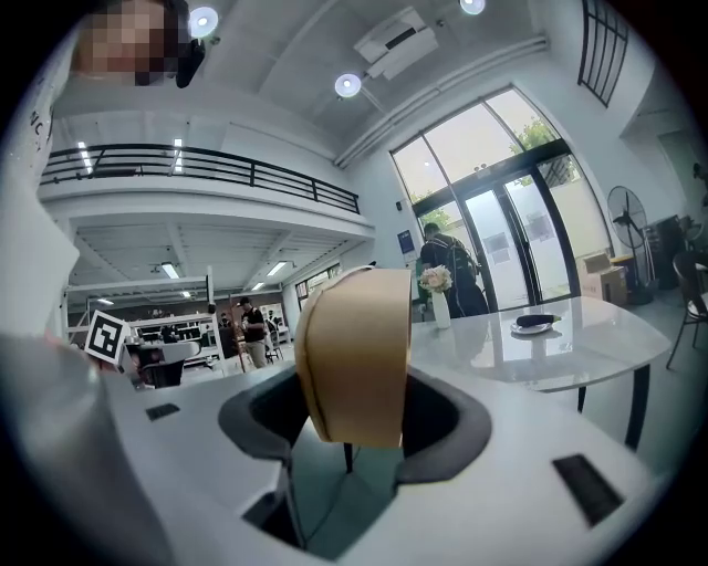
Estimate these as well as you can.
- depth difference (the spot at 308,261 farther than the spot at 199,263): 2.15m
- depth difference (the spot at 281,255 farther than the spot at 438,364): 3.73m
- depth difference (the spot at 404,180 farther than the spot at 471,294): 2.05m
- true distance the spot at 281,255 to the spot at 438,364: 4.38m
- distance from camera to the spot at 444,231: 3.03m
